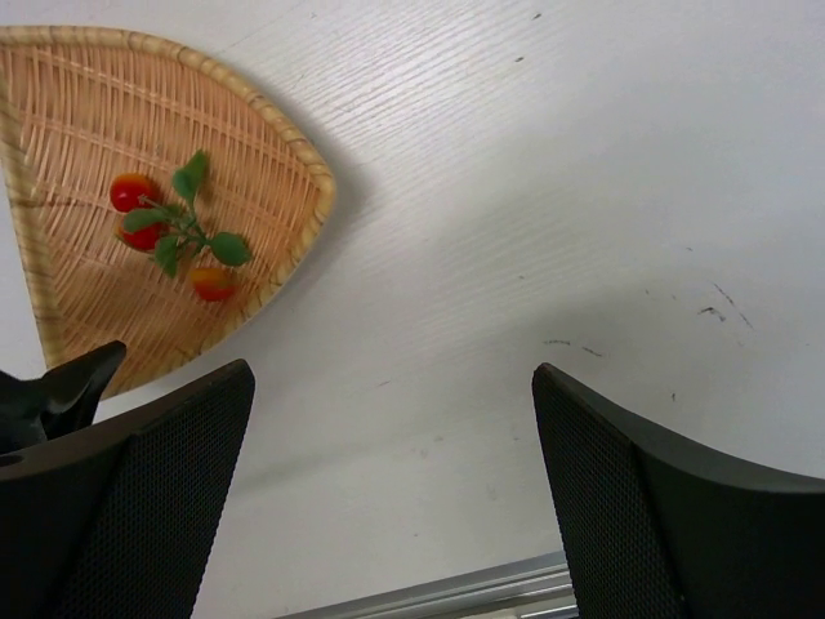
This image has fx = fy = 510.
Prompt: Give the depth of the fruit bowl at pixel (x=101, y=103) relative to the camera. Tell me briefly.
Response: Estimated at 0.308 m.

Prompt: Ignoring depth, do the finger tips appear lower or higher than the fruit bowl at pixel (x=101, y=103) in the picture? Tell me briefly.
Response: In the picture, the finger tips appear lower than the fruit bowl at pixel (x=101, y=103).

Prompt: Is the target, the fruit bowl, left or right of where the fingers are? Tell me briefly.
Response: left

